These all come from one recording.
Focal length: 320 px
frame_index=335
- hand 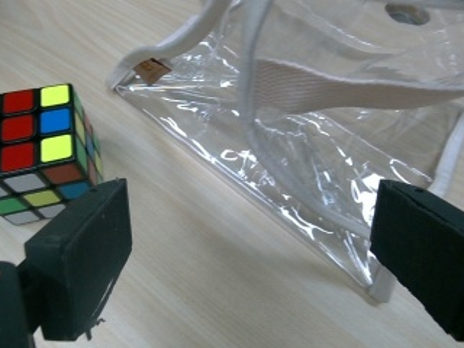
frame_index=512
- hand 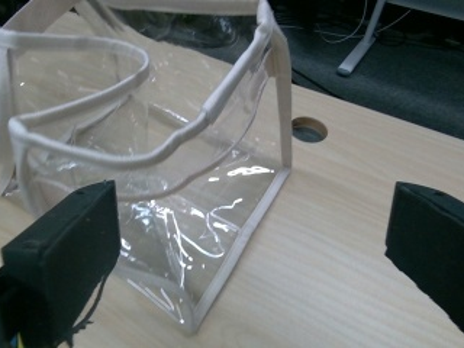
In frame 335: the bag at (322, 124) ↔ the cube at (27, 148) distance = 20.4 centimeters.
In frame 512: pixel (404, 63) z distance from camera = 174.4 centimeters.
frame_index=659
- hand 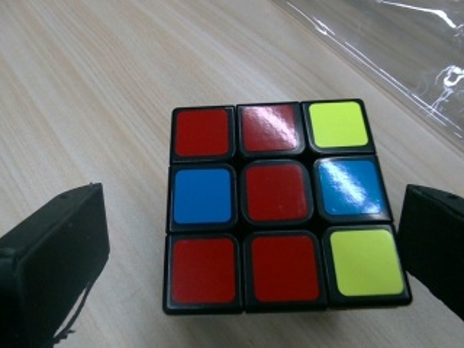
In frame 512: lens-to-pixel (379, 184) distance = 35.2 centimeters.
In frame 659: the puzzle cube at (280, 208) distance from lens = 7.8 centimeters.
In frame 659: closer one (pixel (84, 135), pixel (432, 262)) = Pixel (432, 262).
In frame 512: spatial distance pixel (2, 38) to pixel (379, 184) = 35.8 centimeters.
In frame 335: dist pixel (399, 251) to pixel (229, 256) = 12.3 centimeters.
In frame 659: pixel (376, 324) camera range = 11.9 centimeters.
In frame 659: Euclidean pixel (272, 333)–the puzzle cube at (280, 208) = 6.6 centimeters.
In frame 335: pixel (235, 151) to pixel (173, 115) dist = 5.7 centimeters.
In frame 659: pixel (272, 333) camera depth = 11.9 centimeters.
